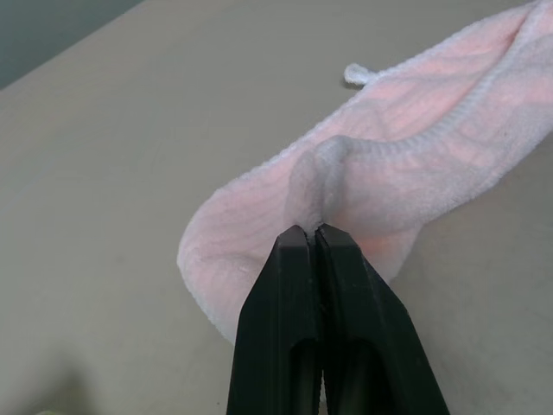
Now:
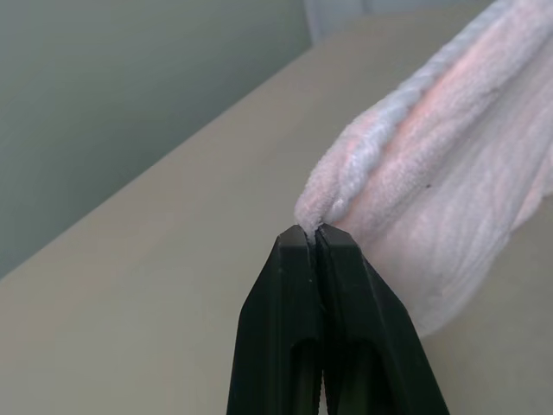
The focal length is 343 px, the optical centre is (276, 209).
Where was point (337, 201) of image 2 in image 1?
moved
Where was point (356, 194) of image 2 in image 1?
moved
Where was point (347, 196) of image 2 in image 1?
moved
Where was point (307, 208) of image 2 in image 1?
moved
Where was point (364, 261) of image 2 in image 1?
on the gripper
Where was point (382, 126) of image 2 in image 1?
moved
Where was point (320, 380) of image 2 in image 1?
on the gripper
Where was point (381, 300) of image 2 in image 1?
on the gripper
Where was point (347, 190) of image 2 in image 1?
moved
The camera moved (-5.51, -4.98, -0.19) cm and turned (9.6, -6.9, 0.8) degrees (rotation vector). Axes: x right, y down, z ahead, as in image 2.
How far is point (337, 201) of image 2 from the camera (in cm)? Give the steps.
Same point in image 1: it moved, so can't triangulate
Depth ≈ 8.9 cm
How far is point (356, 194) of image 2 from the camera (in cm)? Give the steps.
Same point in image 1: it moved, so can't triangulate
Depth ≈ 9.3 cm
